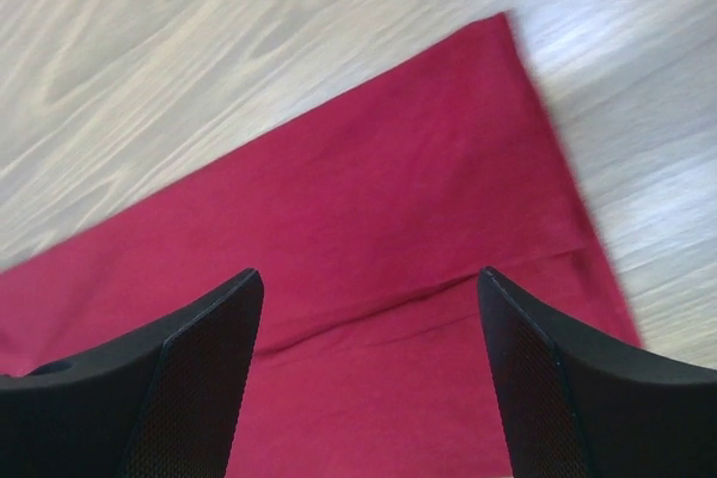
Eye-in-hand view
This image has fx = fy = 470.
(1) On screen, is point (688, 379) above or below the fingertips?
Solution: below
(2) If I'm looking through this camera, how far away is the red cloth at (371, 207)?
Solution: approximately 26.5 cm
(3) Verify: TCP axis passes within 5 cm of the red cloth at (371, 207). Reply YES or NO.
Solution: NO
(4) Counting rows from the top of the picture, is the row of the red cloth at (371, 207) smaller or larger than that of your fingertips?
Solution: smaller
